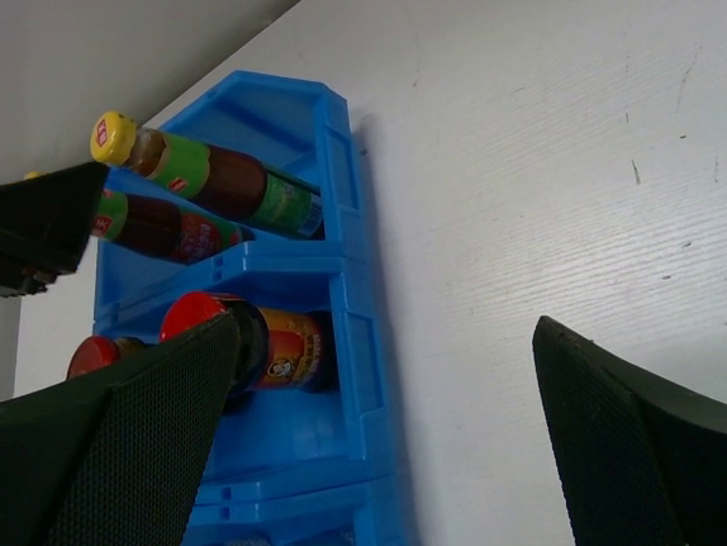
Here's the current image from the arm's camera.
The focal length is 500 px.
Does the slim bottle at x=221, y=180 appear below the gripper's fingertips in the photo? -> No.
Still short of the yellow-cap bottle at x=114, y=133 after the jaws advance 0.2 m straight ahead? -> No
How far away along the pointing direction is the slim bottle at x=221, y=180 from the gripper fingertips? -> In the gripper's forward direction, the gap from the tips to the slim bottle at x=221, y=180 measures 0.186 m.
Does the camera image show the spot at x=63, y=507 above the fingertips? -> No.
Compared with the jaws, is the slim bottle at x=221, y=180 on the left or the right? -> The side of the gripper that the slim bottle at x=221, y=180 is on is the left.
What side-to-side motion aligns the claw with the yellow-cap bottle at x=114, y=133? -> Seen from the wrist camera, the yellow-cap bottle at x=114, y=133 is offset from the fingertips by 0.168 m to the left.
